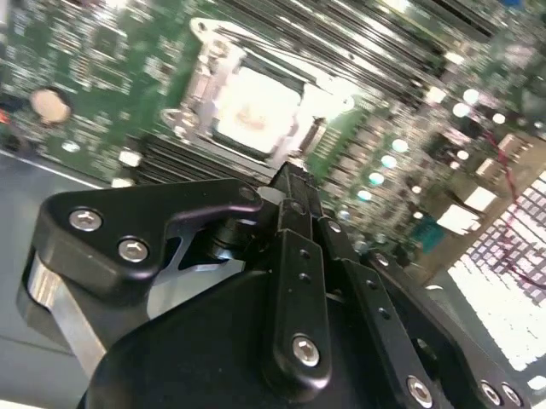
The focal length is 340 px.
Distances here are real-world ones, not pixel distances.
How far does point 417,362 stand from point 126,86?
0.206m

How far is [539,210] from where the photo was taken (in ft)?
0.630

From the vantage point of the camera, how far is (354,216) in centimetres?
25.7

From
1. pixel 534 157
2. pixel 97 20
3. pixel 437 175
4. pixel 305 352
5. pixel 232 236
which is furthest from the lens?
pixel 437 175

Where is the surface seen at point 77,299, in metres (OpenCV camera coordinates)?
(-0.039, 0.020, 0.068)

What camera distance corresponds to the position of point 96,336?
0.063 metres

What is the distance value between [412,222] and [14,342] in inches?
13.68

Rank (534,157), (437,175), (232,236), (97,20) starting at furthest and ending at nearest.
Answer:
1. (437,175)
2. (534,157)
3. (97,20)
4. (232,236)

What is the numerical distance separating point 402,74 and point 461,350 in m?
0.164

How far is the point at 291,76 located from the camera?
0.656 feet

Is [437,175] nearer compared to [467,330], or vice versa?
[467,330]

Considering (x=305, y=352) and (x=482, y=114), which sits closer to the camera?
(x=305, y=352)

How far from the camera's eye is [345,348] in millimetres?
79

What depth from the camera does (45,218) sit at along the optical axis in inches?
2.70

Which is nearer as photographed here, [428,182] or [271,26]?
[271,26]

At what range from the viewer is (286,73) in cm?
19.9

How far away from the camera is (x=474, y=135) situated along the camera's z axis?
8.38 inches

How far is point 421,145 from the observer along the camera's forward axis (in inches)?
9.00

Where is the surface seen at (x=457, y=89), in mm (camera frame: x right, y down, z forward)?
(116, -70, 209)

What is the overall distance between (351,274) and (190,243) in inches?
2.05

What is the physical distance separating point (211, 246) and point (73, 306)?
0.048 metres

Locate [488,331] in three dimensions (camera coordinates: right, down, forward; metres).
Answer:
(0.125, 0.075, 0.193)

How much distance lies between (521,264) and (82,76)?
0.916 feet
